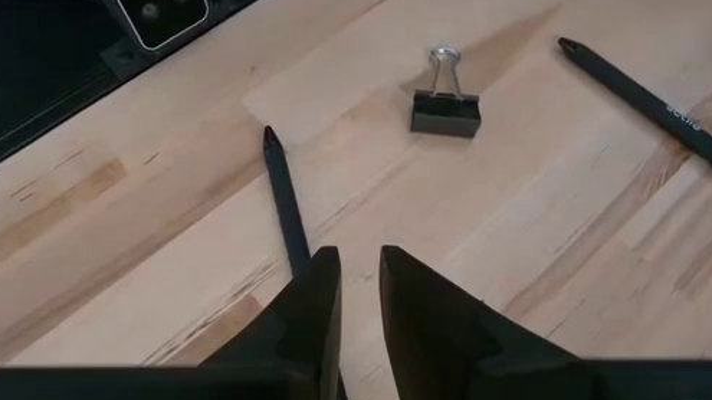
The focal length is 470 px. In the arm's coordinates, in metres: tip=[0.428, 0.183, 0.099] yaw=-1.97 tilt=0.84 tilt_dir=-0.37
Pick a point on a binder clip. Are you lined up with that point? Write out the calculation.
Binder clip: pixel (445, 107)
Going straight down, the gripper lands at: (350, 335)
Gap right in the image ≈ 0.049 m
Gap up in the image ≈ 0.106 m
Image right, in the arm's axes = (cos(yaw), sin(yaw)) = (cos(-1.97), sin(-1.97)) = (-0.389, -0.921)
Image up, in the arm's axes = (-sin(yaw), cos(yaw)) = (0.921, -0.389)
Move = gap right * image right + gap up * image up = 0.049 * (-0.389, -0.921) + 0.106 * (0.921, -0.389) = (0.079, -0.086) m
Target = tip + move = (0.428, 0.183) + (0.079, -0.086) = (0.507, 0.097) m
Distance to move = sqrt(0.079^2 + (-0.086)^2) = 0.117 m
Lined up (within 0.02 m)? 0.117 >= 0.02, so no
